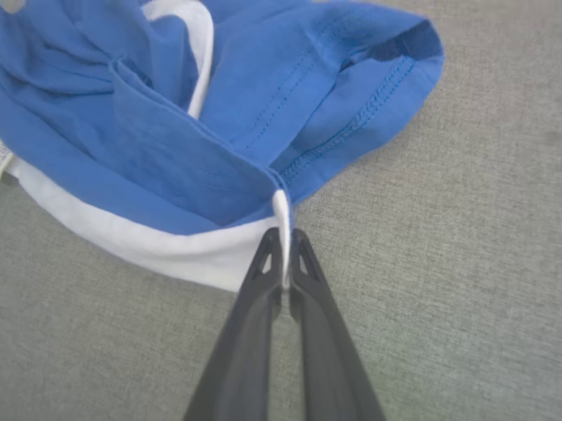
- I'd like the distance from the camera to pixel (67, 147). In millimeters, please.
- 149 mm.
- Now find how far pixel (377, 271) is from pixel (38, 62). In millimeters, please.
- 235 mm.
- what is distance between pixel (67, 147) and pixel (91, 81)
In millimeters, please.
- 47 mm.
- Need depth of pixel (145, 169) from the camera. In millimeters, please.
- 134 mm.
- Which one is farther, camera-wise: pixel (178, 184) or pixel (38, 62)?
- Pixel (38, 62).
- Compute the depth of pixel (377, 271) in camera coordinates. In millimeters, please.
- 133 mm.
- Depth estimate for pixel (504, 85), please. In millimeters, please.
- 157 mm.
